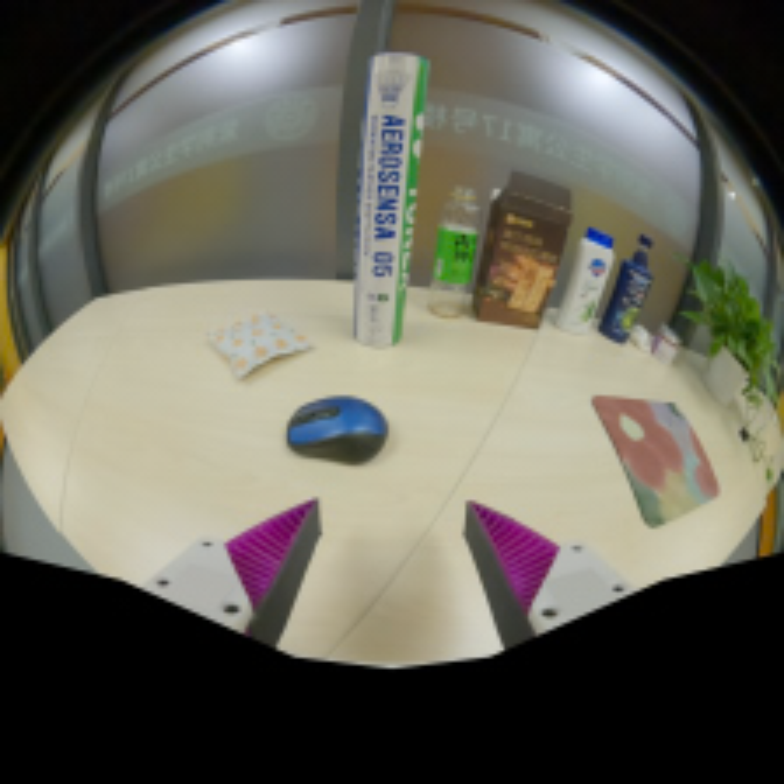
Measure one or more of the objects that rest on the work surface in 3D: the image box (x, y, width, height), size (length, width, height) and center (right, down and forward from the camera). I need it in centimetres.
- blue computer mouse: [287, 396, 101, 70], [8.5, 4.8, 3.7], [-4.7, 3.6, 26.7] cm

